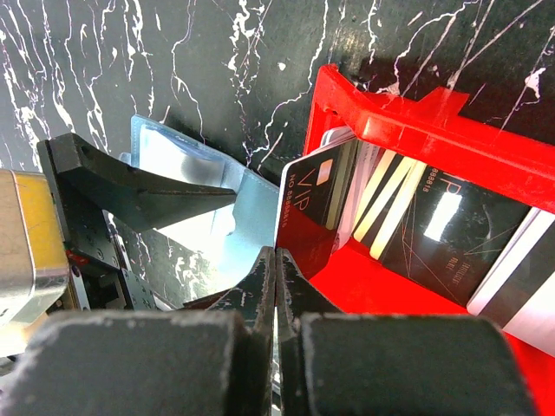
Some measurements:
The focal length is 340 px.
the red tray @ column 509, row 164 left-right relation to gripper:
Right
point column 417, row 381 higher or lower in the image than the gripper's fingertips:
Lower
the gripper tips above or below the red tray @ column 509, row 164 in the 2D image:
Below
